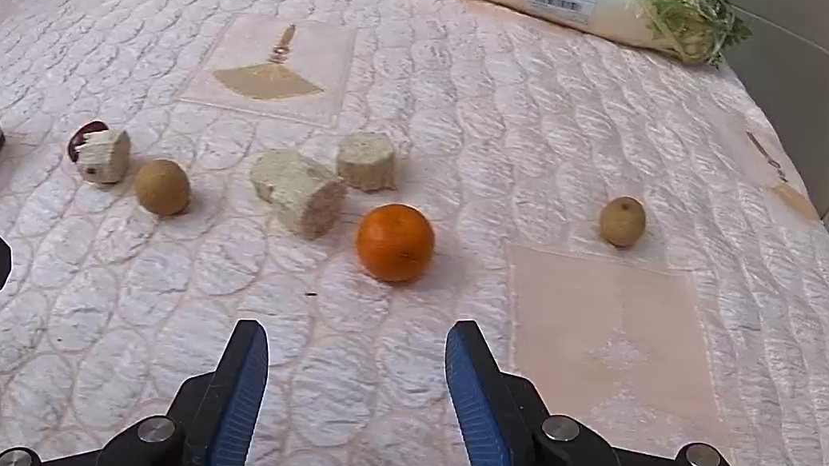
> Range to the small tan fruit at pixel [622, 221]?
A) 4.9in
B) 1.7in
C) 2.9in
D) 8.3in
D
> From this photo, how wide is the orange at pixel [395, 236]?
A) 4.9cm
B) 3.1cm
B
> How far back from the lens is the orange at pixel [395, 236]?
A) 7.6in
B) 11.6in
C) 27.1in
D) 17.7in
A
